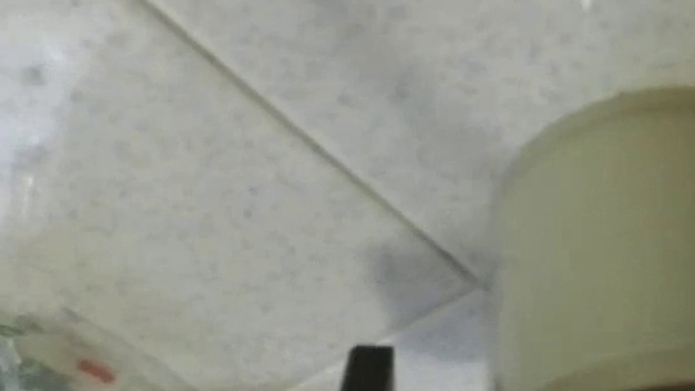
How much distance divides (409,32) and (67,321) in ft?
0.325

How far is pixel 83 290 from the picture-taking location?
7.39 inches

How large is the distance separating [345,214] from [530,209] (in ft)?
0.120

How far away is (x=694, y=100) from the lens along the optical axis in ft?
0.455

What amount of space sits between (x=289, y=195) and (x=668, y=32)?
6.7 centimetres

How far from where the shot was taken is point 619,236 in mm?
125

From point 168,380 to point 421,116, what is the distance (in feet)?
0.302

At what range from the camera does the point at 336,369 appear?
19.6 centimetres

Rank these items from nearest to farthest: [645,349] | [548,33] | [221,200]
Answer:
[645,349] → [548,33] → [221,200]

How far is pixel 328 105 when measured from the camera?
0.149 meters

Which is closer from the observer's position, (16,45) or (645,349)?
(645,349)

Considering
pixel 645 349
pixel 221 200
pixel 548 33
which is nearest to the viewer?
pixel 645 349

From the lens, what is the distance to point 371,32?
0.456 feet

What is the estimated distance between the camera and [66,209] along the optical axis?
17.2cm

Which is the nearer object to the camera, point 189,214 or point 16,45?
point 16,45

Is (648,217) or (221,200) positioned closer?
(648,217)

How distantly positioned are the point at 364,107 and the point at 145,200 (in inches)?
1.78

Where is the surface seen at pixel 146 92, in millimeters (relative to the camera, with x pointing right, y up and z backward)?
(-31, 16, -152)

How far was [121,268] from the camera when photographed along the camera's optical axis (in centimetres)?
18.1

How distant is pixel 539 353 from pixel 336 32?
5.5 cm

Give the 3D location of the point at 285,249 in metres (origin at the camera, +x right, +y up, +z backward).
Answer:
(-0.011, -0.010, -0.173)

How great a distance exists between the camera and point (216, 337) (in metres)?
0.193

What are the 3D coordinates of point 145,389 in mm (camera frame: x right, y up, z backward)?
(-43, -42, -206)
